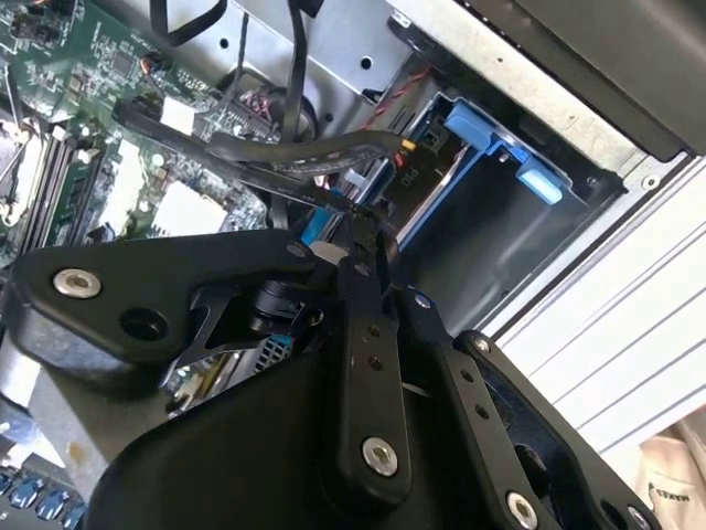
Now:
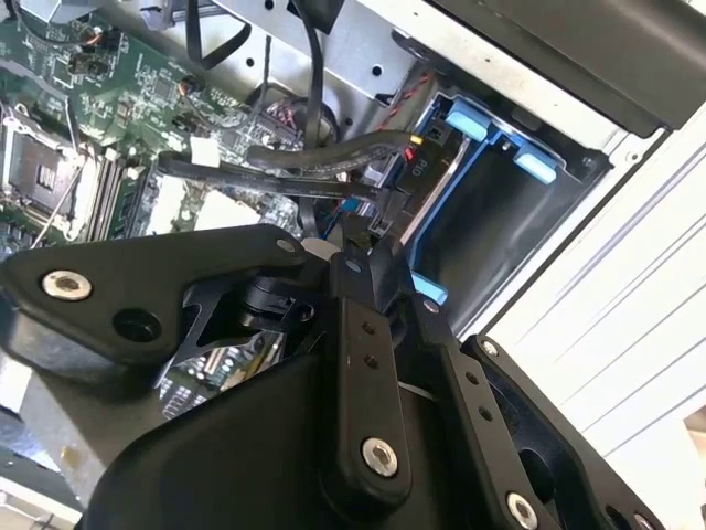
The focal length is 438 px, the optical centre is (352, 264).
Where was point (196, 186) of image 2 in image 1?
[157, 175]
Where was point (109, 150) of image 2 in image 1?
[57, 128]
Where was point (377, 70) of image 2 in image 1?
[367, 62]
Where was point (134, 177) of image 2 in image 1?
[85, 160]
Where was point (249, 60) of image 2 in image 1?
[223, 41]
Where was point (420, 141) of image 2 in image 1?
[413, 147]
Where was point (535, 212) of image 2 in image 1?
[529, 232]
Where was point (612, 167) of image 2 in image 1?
[626, 191]
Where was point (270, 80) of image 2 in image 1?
[245, 64]
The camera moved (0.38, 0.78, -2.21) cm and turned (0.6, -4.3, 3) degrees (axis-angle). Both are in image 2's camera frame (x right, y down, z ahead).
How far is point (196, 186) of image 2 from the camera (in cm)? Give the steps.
In image 1: (157, 175)
Lens distortion: small
Corrected for the turn = (157, 175) rotated by (-0.6, 4.3, -3) degrees = (191, 192)
Disparity in y = 192 - 186 = 6 px, too small to triangulate
Estimated depth: about 34.3 cm
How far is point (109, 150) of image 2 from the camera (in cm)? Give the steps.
In image 1: (57, 128)
Lens distortion: small
Corrected for the turn = (57, 128) rotated by (-0.6, 4.3, -3) degrees = (97, 153)
Disparity in x = 97 - 109 = -12 px
Pixels from centre = 97 - 352 = -255 px
Depth = (focal length * move right - pixels from centre * move ahead) / disparity = (438 * 0.38 - (-255) * (-2.21)) / (-12) = (166.44 - 563.55) / (-12) = -397.11 / (-12) = 33.1 cm
